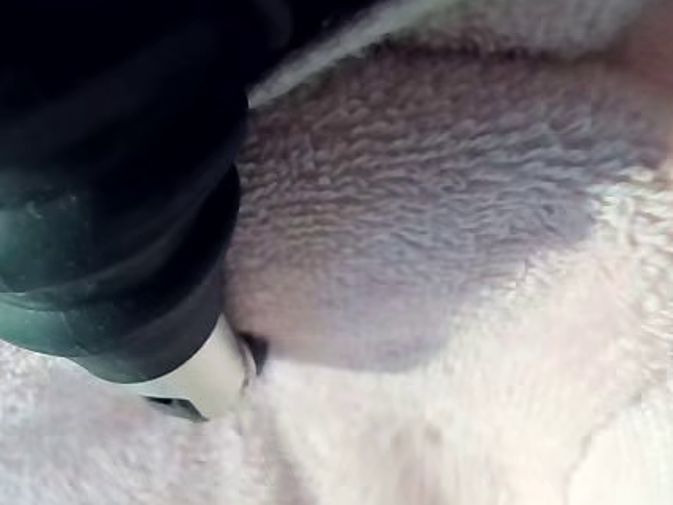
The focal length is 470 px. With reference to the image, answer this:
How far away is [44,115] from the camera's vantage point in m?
0.048

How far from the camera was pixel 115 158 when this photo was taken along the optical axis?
0.221 feet

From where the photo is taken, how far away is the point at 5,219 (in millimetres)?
60

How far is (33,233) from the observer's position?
63mm

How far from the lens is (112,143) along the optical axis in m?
0.065

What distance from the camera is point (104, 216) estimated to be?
68 millimetres

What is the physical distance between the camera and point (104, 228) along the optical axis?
68 mm
